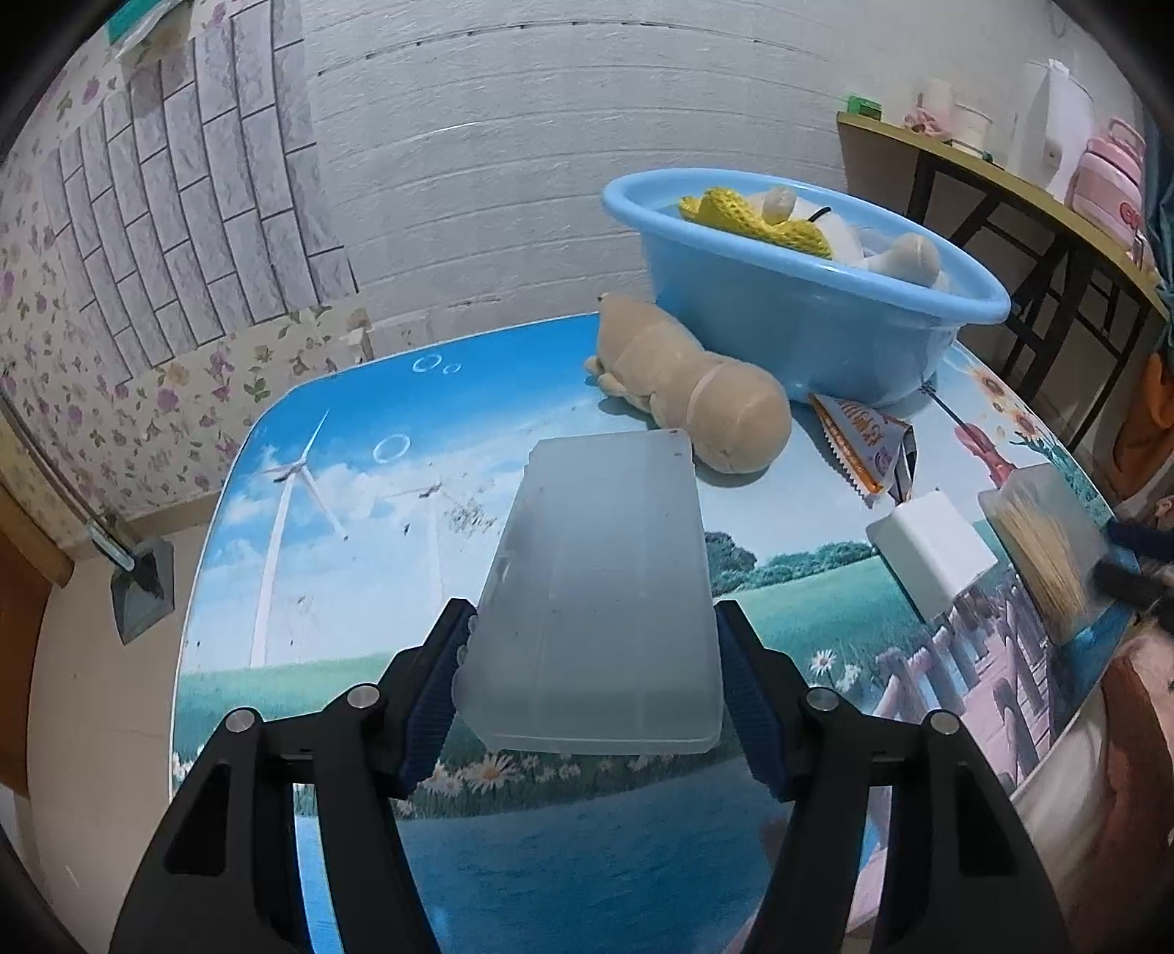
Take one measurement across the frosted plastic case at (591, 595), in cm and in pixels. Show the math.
True size ≈ 5.7 cm
Edge pixels: (480, 599), (710, 591)
Apparent size = √((710 - 480)² + (599 - 591)²) = 230 px
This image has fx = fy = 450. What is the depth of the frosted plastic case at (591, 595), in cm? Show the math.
Distance = focal length × true size / apparent size = 450 × 5.7 / 230 = 11.2 cm
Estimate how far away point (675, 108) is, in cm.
50.7
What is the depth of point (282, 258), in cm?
53.8
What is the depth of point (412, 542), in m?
0.18
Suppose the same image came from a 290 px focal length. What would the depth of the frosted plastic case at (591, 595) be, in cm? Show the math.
Distance = focal length × true size / apparent size = 290 × 5.7 / 230 = 7.2 cm
